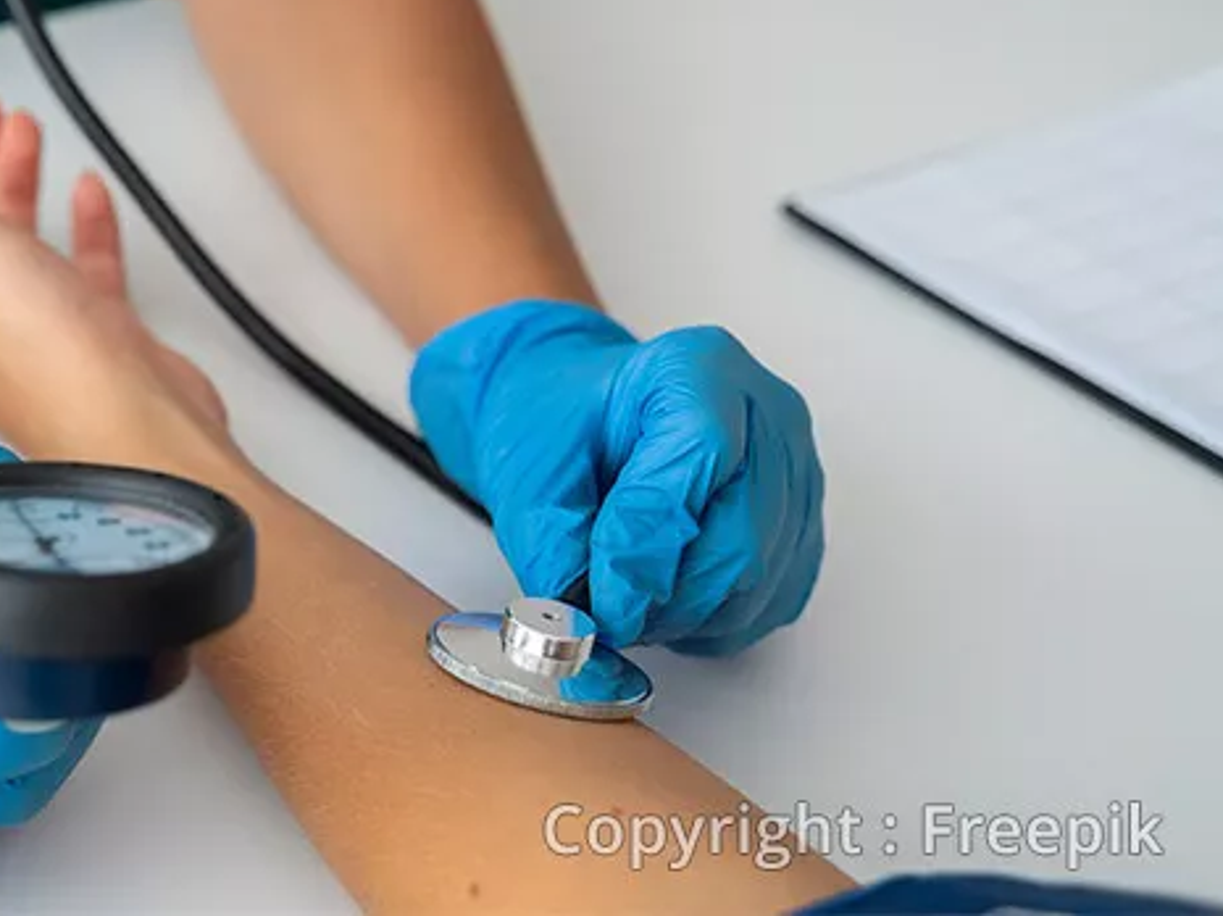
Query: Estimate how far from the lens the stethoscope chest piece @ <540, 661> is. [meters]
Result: 0.719 meters.
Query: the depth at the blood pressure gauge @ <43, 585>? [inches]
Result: 23.2 inches.
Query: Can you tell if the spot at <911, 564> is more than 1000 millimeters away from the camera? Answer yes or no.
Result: No.
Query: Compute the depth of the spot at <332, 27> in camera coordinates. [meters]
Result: 0.996 meters.
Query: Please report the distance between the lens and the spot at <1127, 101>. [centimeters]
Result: 98.2 centimeters.
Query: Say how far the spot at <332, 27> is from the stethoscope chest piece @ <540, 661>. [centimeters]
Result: 31.3 centimeters.
